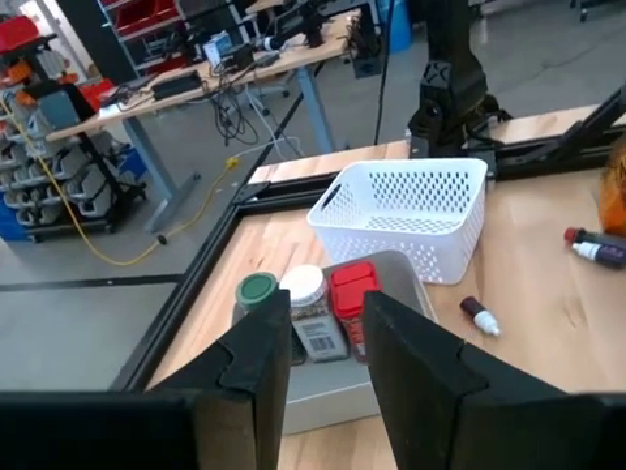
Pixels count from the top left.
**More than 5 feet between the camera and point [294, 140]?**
Yes.

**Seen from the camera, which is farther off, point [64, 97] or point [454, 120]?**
point [64, 97]

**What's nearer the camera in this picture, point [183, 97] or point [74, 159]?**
point [183, 97]

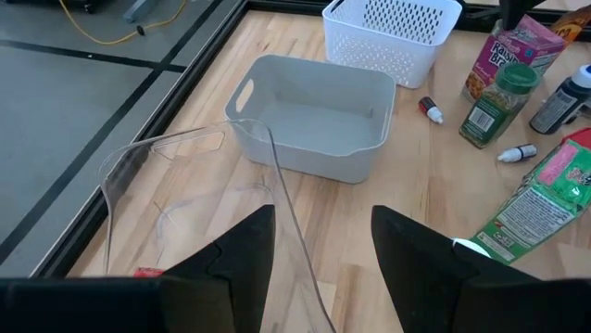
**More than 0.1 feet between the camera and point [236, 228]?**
Yes.

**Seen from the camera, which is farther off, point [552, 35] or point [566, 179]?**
point [552, 35]

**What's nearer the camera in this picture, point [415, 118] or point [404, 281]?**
point [404, 281]

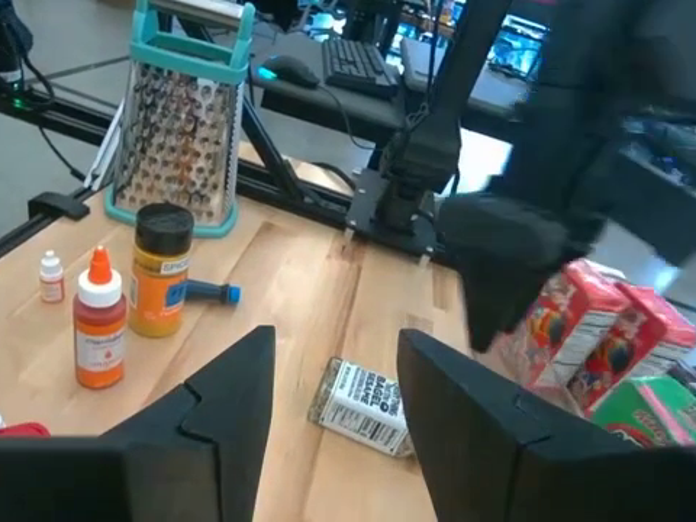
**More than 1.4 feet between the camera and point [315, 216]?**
Yes.

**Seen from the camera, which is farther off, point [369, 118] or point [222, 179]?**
point [369, 118]

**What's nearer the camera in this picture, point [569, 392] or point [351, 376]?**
point [351, 376]

